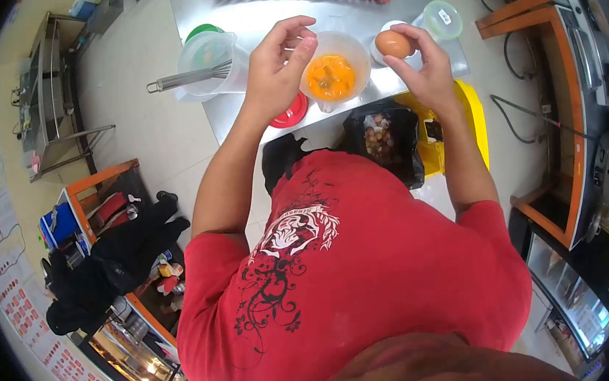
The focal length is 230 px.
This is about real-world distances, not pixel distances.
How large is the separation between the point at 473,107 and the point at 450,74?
0.352 metres

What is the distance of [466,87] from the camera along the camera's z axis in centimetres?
46.9

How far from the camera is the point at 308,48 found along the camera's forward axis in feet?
0.693

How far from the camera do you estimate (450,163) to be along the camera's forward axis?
0.353 meters

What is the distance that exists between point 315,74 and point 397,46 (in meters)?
0.263

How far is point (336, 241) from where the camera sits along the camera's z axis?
0.795 ft

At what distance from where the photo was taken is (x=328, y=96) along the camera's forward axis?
489 millimetres

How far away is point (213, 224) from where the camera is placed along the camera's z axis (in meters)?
0.338

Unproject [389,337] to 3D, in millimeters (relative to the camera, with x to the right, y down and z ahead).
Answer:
(69, 123, 149)

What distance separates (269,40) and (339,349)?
12.40 inches

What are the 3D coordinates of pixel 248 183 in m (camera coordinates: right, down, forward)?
(-0.091, -0.010, 0.359)

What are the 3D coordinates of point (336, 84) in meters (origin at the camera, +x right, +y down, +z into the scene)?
(0.074, -0.247, 0.483)

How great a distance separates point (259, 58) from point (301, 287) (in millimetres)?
247

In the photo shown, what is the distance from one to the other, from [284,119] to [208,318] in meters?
0.521

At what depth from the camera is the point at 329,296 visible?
18.7 centimetres

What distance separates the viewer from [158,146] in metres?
1.500

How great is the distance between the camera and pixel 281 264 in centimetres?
22.5
